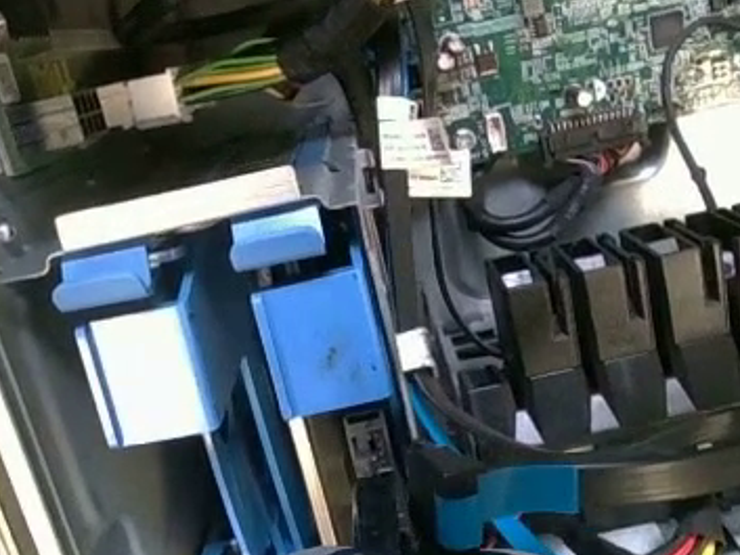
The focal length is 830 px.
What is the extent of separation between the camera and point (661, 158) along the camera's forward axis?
29.5 centimetres

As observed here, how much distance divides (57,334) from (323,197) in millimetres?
64

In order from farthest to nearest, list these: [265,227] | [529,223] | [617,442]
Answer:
[529,223] → [617,442] → [265,227]

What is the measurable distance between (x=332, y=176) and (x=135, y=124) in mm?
67

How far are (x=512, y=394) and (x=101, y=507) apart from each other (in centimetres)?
11.5

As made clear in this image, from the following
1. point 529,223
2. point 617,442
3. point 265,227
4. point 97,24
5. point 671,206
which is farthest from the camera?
point 671,206

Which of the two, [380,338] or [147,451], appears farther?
[147,451]

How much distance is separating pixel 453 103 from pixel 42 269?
0.547ft

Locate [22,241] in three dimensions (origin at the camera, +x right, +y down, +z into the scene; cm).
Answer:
(-6.9, -0.7, 16.2)

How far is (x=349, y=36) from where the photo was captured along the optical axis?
0.207m

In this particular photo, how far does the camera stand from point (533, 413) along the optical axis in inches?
8.96

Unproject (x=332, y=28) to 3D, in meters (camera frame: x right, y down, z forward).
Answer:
(-0.010, -0.063, 0.205)

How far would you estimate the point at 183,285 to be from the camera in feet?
0.519

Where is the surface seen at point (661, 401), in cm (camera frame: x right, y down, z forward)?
(7.8, 3.3, 22.5)

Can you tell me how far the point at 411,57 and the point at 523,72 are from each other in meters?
0.063

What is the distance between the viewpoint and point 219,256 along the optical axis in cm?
18.0

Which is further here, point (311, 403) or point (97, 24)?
point (97, 24)

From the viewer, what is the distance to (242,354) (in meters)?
0.189

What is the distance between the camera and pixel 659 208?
0.303 m

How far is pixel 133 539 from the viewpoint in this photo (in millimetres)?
199

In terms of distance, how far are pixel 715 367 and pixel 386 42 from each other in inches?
4.95

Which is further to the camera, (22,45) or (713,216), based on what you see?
(713,216)

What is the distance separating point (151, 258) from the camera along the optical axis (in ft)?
0.524
